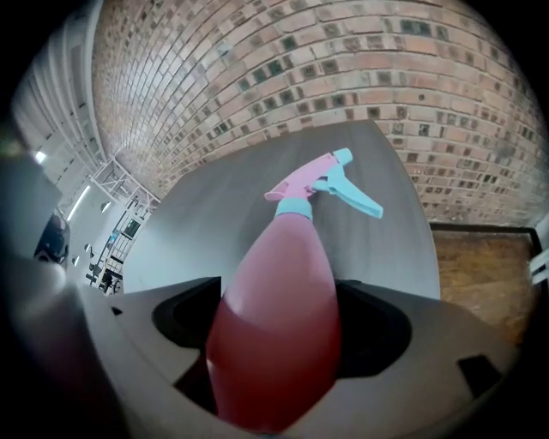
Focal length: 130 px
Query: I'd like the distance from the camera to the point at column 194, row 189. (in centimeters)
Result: About 51.0 centimeters from the camera.
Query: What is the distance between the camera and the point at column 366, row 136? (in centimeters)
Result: 24.6 centimeters or so.
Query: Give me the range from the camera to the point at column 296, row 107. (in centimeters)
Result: I'd estimate 40.5 centimeters.
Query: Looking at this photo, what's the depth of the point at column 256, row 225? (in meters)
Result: That's 0.226 meters.
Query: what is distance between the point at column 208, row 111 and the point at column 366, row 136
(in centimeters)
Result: ~69.7 centimeters
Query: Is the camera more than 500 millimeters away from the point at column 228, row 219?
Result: No
